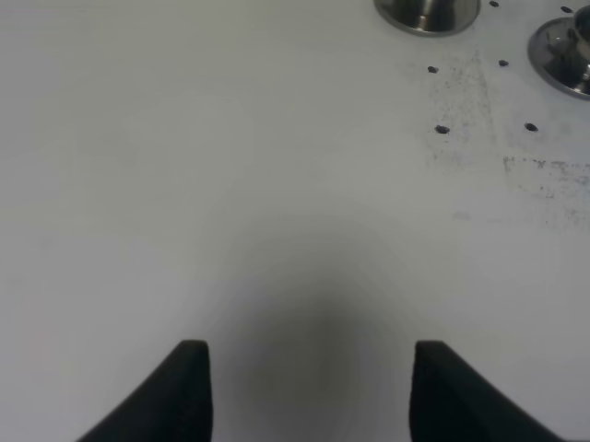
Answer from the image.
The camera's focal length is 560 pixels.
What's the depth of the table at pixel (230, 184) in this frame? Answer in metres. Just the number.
0.376
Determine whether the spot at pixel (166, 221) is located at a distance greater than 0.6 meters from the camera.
nope
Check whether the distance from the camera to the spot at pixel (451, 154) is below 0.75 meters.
yep
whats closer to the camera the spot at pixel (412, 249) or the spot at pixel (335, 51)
spot at pixel (412, 249)
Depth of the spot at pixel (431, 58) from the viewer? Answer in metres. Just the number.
0.467
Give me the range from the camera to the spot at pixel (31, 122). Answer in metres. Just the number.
0.394
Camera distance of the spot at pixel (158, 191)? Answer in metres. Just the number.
0.368
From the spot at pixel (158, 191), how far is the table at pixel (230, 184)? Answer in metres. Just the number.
0.048
